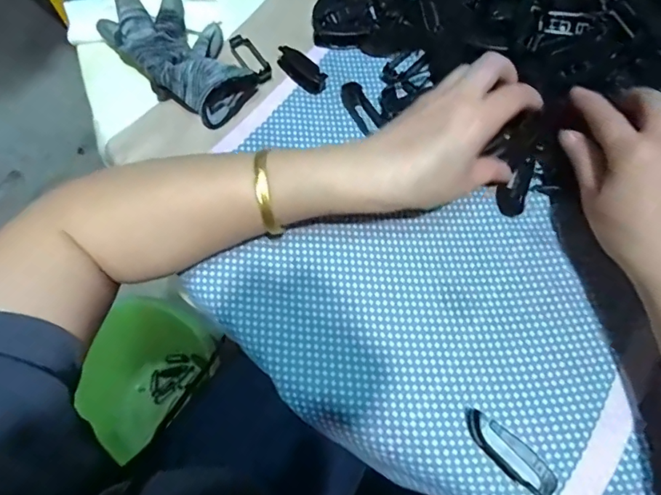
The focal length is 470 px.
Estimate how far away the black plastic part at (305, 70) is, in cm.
39.0
